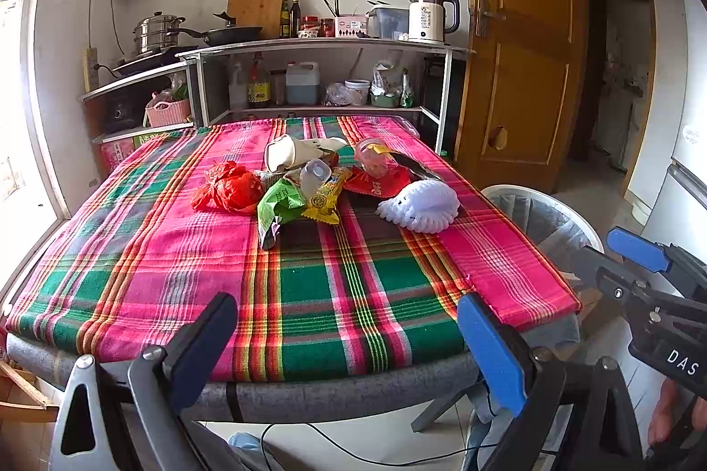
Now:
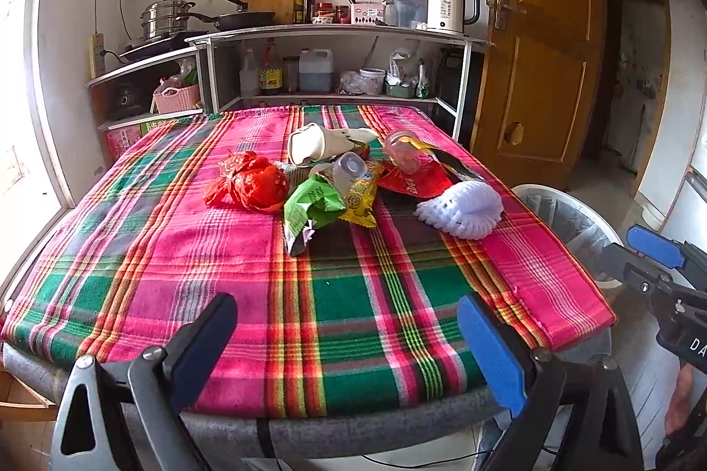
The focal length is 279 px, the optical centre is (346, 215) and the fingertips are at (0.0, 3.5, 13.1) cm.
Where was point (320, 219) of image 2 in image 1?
[285, 215]
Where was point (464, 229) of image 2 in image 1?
[418, 224]
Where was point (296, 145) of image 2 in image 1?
[271, 155]
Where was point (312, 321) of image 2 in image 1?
[278, 302]
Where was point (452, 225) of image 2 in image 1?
[406, 220]
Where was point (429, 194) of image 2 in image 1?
[390, 194]
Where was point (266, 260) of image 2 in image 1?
[243, 253]
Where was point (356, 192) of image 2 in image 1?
[321, 194]
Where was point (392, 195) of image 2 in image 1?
[358, 196]
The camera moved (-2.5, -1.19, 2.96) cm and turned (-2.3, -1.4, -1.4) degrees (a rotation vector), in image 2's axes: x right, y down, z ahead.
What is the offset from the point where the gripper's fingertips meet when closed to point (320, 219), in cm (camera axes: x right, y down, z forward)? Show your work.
In image 1: (285, 215)
Lens distortion: small
With the camera's turn undone = (285, 215) rotated by (2.3, 1.4, 1.4) degrees = (292, 202)
Parallax in x = 292 - 320 = -28 px
Pixels from centre = 292 - 346 = -54 px
Depth = (focal length × move right - pixels from centre × move ahead) / parallax = (279 × (-2.5) - (-54) × 2.96) / (-28) = (-697.5 - (-159.84)) / (-28) = -537.66 / (-28) = 19.2 cm
Right of the camera = (x - centre x) × depth / focal length = (320 - 346) × 19.2 / 279 = -1.8 cm
Down from the camera = (y - centre y) × depth / focal length = (219 - 215) × 19.2 / 279 = 0.3 cm
Offset = (right, down, depth) - fingertips = (-1.8, 0.3, 19.2) - (0.0, 3.5, 13.1) = (-1.8, -3.2, 6.1) cm
If I closed now, would that point be between the fingertips? no
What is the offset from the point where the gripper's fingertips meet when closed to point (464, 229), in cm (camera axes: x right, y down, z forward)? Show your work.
In image 1: (418, 224)
Lens distortion: too large to triangulate
Depth ≈ 21.1 cm
Right of the camera ≈ 9.6 cm
Down from the camera ≈ 1.2 cm
Offset = (right, down, depth) - fingertips = (9.6, 1.2, 21.1) - (0.0, 3.5, 13.1) = (9.6, -2.3, 8.0) cm
If I closed now, would that point be between the fingertips? no
